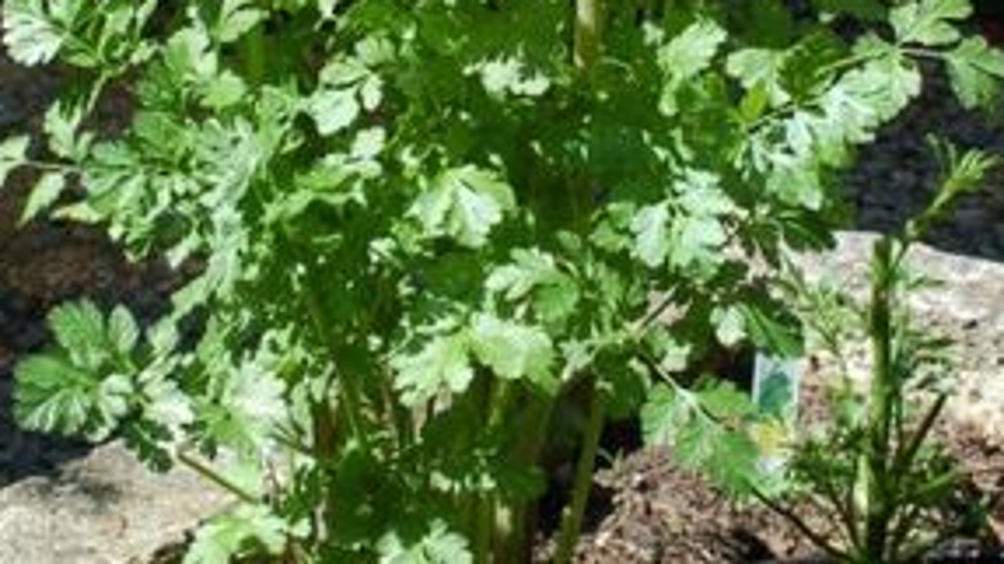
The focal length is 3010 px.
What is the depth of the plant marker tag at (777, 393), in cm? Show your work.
Opposite edges: (777, 356), (777, 423)
Real size ≈ 6.3 cm
Size in pixels = 423 − 356 = 67 px
Distance from the camera = focal length × real size ÷ size in pixels = 3010 × 6.3 ÷ 67 = 283.0 cm
